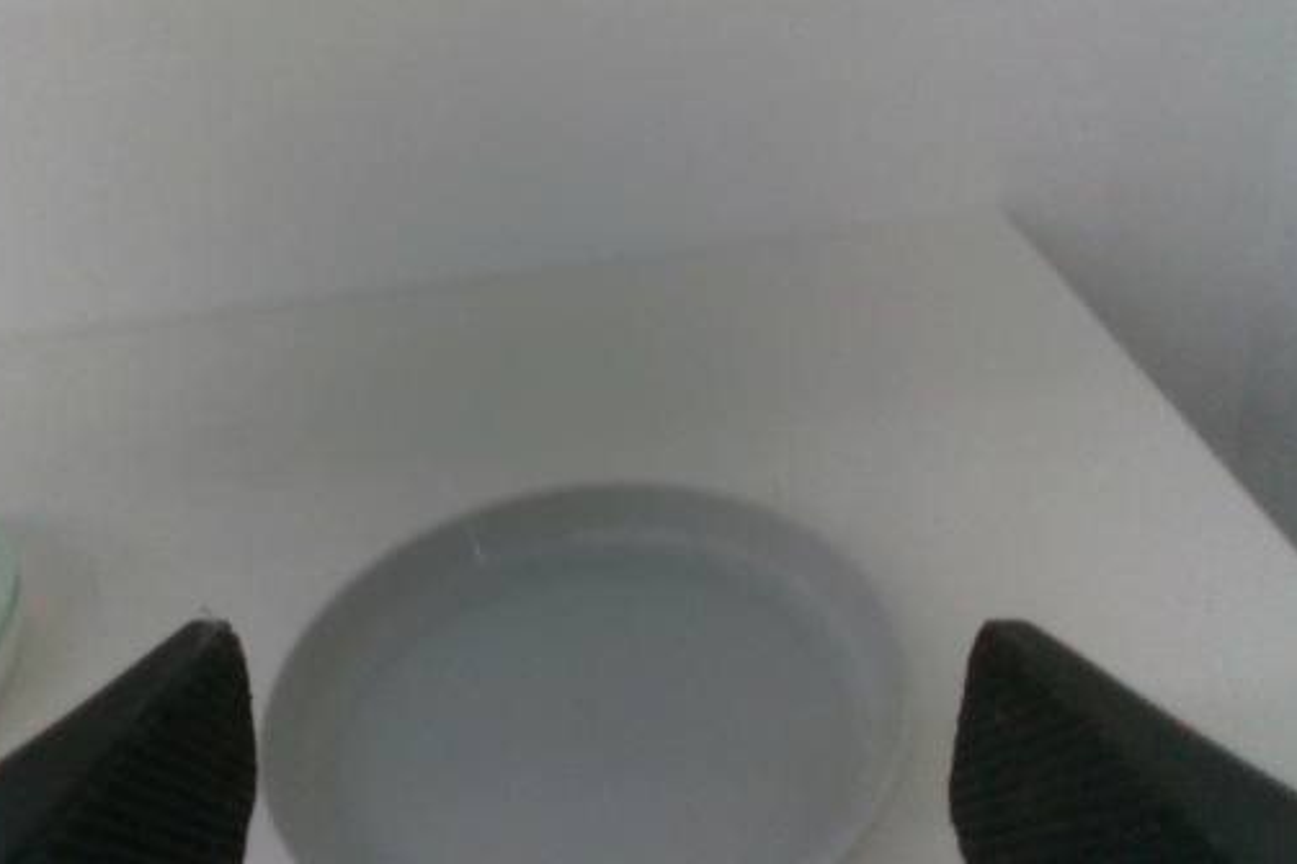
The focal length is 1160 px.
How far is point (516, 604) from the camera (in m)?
0.389
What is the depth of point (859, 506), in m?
0.417
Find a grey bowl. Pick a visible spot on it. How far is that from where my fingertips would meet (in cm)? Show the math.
Where the fingertips would meet: at (596, 720), depth ≈ 11.9 cm
Grey bowl: at (594, 687), depth ≈ 35.1 cm
Ahead = object depth - fingertip depth = 35.1 - 11.9 = 23.2 cm
Right of the fingertips ≈ 1.4 cm
Down from the fingertips ≈ 5.3 cm
Distance = sqrt(ahead^2 + right^2 + down^2) = sqrt(23.2^2 + 1.4^2 + 5.3^2) = 23.8 cm
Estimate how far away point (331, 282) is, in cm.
64.5
